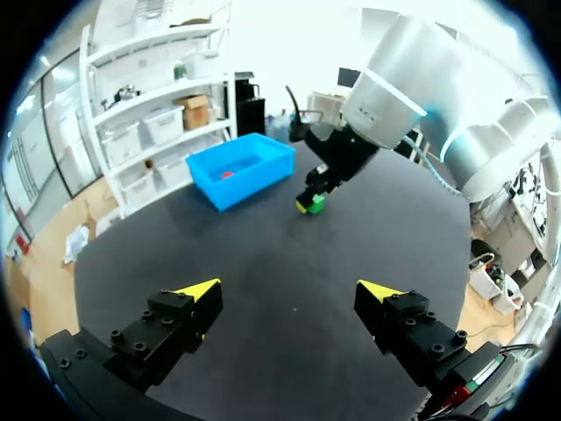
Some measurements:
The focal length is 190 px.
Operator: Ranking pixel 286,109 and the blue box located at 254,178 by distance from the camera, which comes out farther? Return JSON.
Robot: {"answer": "pixel 286,109"}
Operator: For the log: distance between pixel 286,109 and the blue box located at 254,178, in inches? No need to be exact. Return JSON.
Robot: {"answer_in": 91}
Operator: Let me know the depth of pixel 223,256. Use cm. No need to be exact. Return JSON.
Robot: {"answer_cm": 29}
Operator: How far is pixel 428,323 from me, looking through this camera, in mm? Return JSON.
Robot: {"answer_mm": 52}
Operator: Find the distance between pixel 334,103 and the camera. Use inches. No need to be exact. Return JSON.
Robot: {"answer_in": 99}
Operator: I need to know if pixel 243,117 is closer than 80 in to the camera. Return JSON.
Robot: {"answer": true}
